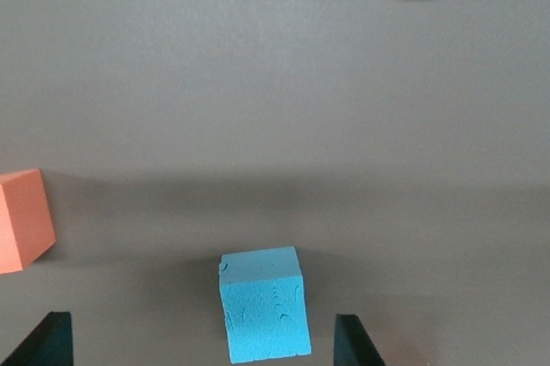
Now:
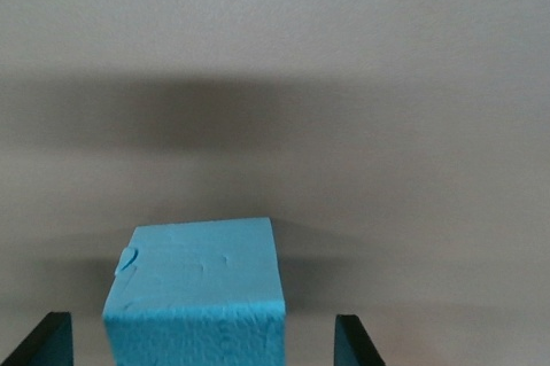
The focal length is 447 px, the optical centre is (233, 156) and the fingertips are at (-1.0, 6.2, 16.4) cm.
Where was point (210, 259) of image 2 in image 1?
[265, 265]
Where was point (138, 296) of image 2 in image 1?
[234, 279]
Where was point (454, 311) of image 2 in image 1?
[408, 299]
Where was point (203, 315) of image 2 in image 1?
[265, 284]
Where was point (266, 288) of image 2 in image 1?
[294, 272]
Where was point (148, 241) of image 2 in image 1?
[231, 260]
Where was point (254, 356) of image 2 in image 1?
[290, 305]
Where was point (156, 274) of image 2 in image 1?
[239, 272]
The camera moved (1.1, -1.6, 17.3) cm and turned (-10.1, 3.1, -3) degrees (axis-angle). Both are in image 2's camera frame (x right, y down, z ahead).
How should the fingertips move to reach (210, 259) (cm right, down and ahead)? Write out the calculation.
Same point in image 1: (265, 265)
Lens distortion: small
Without the rotation = (265, 265) rotated by (10.1, -3.1, 3) degrees = (237, 185)
Disparity in y = 185 - 259 = -74 px
Pixels from centre = 185 - 156 = 29 px
Depth = (focal length × move down - pixels from centre × move ahead) / disparity = (447 × (-1.6) - 29 × 17.3) / (-74) = (-715.2 - 501.7) / (-74) = -1216.9 / (-74) = 16.4 cm
Right of the camera = (x - centre x) × depth / focal length = (210 - 233) × 16.4 / 447 = -0.8 cm
Down from the camera = (y - centre y) × depth / focal length = (259 - 156) × 16.4 / 447 = 3.8 cm
From the fingertips = (right, down, depth) - fingertips = (-0.8, 3.8, 16.4) - (-1.0, 6.2, 16.4) = (0.2, -2.4, 0.0) cm
Between the fingers? no
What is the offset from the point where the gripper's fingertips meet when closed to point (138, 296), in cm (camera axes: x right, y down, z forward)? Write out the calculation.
Same point in image 1: (234, 279)
Lens distortion: small
Without the rotation = (234, 279) rotated by (10.1, -3.1, 3) degrees = (206, 197)
Disparity in y = 197 - 296 = -99 px
Pixels from centre = 197 - 156 = 41 px
Depth = (focal length × move down - pixels from centre × move ahead) / disparity = (447 × (-1.6) - 41 × 17.3) / (-99) = (-715.2 - 709.3) / (-99) = -1424.5 / (-99) = 14.4 cm
Right of the camera = (x - centre x) × depth / focal length = (138 - 233) × 14.4 / 447 = -3.1 cm
Down from the camera = (y - centre y) × depth / focal length = (296 - 156) × 14.4 / 447 = 4.5 cm
From the fingertips = (right, down, depth) - fingertips = (-3.1, 4.5, 14.4) - (-1.0, 6.2, 16.4) = (-2.1, -1.7, -2.0) cm
Between the fingers? no
